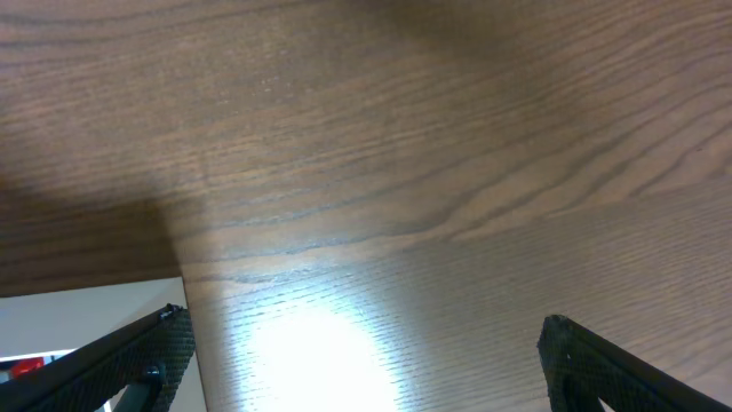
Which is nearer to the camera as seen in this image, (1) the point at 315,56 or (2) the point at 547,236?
(1) the point at 315,56

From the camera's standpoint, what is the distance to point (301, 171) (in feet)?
0.91

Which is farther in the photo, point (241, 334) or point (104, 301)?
point (241, 334)

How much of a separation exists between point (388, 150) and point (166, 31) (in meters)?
0.18

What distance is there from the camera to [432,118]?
0.902 feet

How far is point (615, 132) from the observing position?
28.2cm

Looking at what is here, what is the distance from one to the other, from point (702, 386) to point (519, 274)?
0.627 feet

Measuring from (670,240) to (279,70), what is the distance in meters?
0.33

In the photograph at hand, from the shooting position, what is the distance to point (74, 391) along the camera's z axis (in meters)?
0.06

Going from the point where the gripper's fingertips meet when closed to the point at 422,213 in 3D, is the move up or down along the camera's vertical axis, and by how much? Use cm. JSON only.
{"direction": "up", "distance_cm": 2.8}

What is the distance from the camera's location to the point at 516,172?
0.28 metres

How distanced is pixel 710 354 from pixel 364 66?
0.37m

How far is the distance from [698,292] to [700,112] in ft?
0.47

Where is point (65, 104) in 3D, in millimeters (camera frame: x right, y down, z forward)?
(-212, -71, 262)

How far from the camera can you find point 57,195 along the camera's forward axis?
27.0 cm

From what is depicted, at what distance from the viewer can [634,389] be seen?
6.4 cm

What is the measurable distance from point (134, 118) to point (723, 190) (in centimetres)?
45.3

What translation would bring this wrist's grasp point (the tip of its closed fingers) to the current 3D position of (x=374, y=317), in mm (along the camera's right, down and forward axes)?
(10, 54, 198)

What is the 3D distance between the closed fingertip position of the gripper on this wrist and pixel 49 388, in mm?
62

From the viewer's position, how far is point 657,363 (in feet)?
1.01

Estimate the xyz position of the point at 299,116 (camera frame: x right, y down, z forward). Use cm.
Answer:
(-4.6, -6.4, 27.1)

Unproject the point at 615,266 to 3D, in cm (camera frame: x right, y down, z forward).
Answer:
(20.3, 5.0, 29.5)

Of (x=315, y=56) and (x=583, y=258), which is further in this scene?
(x=583, y=258)

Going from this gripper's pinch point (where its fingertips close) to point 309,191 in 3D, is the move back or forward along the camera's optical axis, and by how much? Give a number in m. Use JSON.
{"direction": "forward", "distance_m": 0.183}

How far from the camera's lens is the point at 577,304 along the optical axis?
11.75 inches
